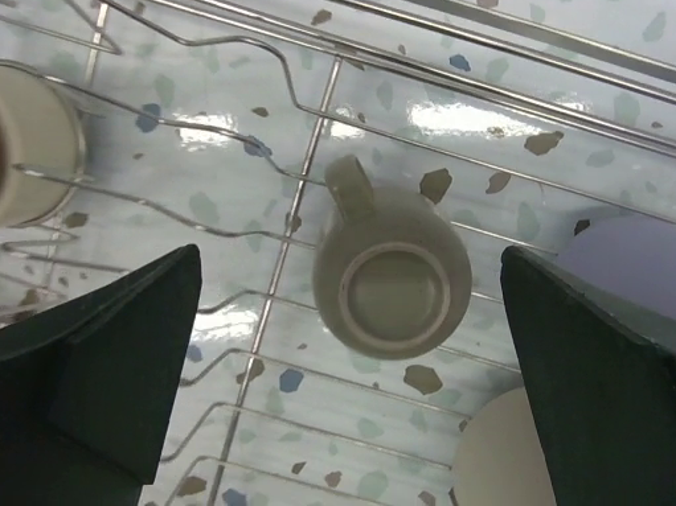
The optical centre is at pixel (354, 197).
> In cm, how far is the cup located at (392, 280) from the fingertips along x, y and z, given camera axes x right, y down, z forward? Positive values mean it lies in that axis's positive direction from the fingertips.
(1.5, 1.2, 3.6)
